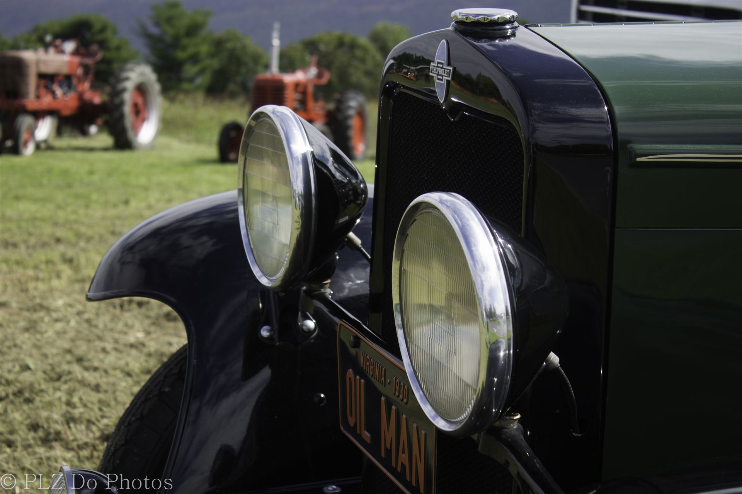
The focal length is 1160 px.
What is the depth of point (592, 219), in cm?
130.4
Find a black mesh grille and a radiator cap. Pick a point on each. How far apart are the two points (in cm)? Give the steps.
Black mesh grille: pixel (446, 170), depth ≈ 153.4 cm
Radiator cap: pixel (484, 16), depth ≈ 143.5 cm
Gap across the image ≈ 18.9 cm
Depth gap = 153.4 - 143.5 = 9.9 cm
Distance = √(gap across the image² + depth gap²) = √(18.9² + 9.9²) = 21.3 cm
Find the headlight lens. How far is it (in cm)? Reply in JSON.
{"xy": [452, 310], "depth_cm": 124.3}
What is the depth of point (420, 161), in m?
1.606
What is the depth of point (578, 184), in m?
1.297
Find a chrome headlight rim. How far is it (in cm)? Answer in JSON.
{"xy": [487, 307], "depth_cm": 116.1}
